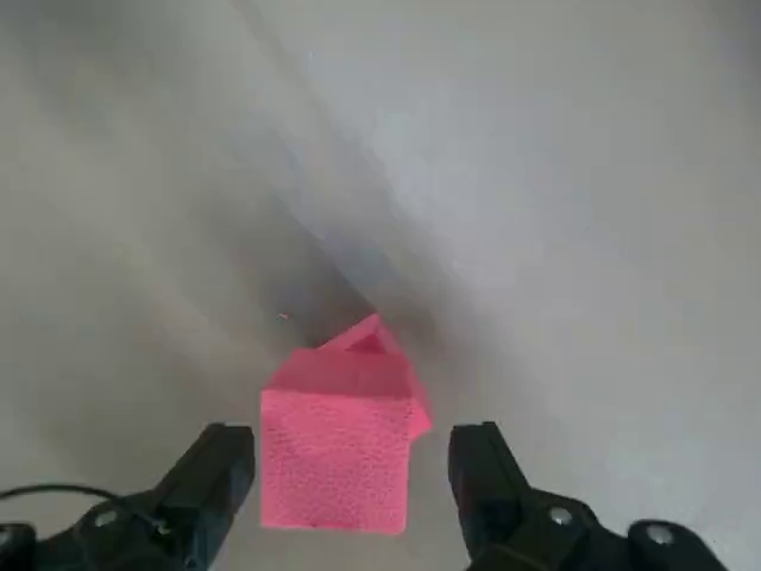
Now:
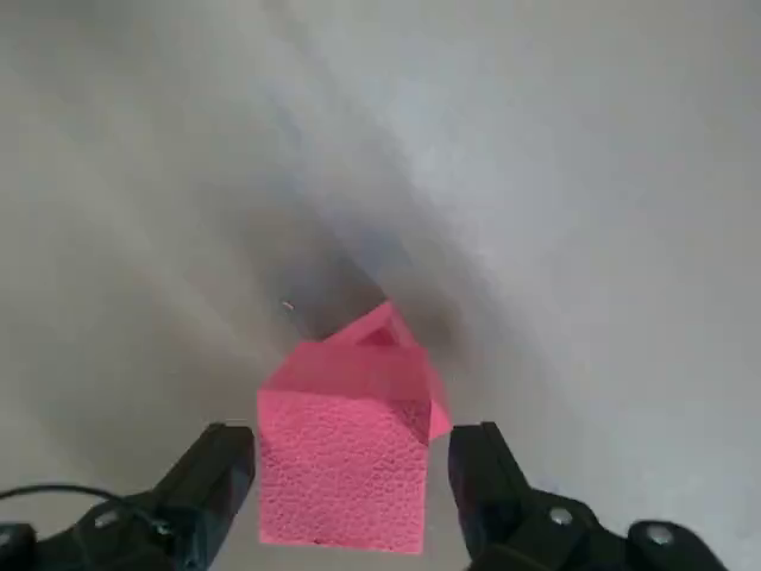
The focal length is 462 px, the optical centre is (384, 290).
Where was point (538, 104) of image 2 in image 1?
[509, 131]
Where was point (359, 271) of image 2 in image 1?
[347, 283]
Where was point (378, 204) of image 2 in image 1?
[364, 221]
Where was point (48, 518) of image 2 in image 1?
[46, 517]
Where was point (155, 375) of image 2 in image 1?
[154, 381]
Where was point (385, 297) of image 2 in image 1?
[372, 308]
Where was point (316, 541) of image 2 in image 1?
[312, 524]
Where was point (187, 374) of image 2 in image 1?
[185, 380]
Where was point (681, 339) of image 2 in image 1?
[642, 344]
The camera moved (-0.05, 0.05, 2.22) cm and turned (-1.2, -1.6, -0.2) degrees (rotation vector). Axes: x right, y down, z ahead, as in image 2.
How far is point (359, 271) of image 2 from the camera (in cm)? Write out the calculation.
Same point in image 1: (347, 283)
Lens distortion: small
With the camera's turn undone = (347, 283) rotated by (1.2, 1.6, 0.2) degrees = (360, 273)
Disparity in y = 273 - 271 = 2 px, too small to triangulate
Depth ≈ 26.9 cm
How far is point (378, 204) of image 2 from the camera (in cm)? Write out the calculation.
Same point in image 1: (364, 221)
Lens distortion: small
With the camera's turn undone = (364, 221) rotated by (1.2, 1.6, 0.2) degrees = (377, 211)
Disparity in y = 211 - 204 = 7 px, too small to triangulate
Depth ≈ 26.2 cm
